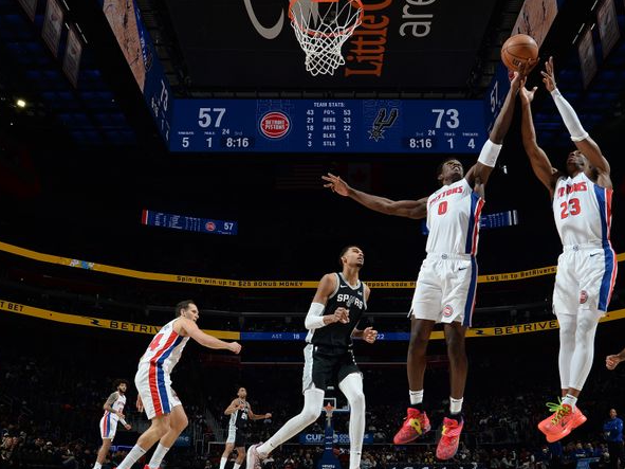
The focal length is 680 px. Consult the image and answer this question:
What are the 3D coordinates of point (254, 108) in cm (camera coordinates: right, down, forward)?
(-126, -272, 1475)

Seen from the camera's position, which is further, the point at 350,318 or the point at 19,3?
the point at 19,3

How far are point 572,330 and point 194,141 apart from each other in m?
10.6

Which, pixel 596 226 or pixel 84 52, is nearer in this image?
pixel 596 226

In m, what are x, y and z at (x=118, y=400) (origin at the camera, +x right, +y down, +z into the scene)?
(-3.59, 3.08, 12.68)

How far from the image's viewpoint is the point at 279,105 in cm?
1478

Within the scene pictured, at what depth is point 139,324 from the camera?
2790cm

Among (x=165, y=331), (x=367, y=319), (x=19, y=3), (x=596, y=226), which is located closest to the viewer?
(x=596, y=226)

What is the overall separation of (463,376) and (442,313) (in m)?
0.57

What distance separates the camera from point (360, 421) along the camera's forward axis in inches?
243

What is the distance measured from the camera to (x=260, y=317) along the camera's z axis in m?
31.2

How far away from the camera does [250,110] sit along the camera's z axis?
14.7m

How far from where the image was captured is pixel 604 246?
219 inches

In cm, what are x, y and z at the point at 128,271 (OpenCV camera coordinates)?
(-781, 157, 2895)

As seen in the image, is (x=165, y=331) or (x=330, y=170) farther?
(x=330, y=170)

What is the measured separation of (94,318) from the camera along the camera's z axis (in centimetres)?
2705

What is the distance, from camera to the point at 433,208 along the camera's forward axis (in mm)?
6178

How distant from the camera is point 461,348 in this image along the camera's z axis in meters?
5.79

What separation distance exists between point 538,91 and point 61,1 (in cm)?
1000

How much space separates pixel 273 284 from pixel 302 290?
209cm

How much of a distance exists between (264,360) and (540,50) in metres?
21.8

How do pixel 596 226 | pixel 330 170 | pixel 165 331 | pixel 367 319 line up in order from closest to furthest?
pixel 596 226
pixel 165 331
pixel 330 170
pixel 367 319

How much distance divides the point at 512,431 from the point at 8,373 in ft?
58.5
